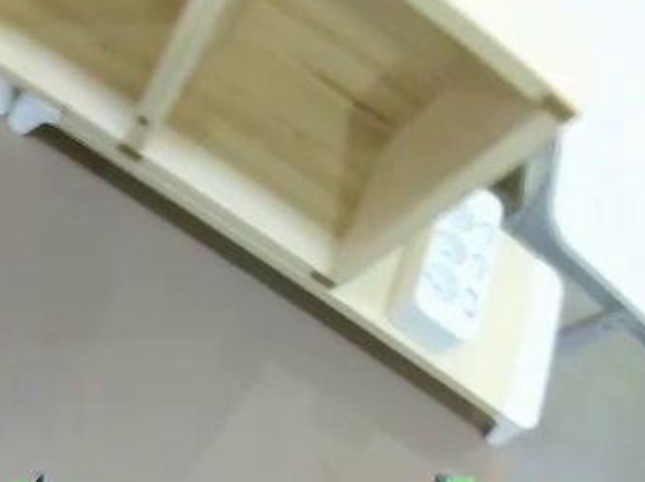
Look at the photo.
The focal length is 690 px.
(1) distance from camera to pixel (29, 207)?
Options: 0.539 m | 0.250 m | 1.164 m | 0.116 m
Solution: 0.539 m
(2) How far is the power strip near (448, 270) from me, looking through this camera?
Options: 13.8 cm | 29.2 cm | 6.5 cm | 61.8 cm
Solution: 61.8 cm
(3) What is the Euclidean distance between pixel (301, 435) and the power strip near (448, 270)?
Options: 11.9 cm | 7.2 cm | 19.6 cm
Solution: 19.6 cm
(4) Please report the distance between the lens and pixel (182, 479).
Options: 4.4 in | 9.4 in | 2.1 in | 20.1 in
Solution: 20.1 in
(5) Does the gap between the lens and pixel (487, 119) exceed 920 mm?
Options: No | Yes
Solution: No
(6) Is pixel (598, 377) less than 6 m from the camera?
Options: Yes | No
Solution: Yes
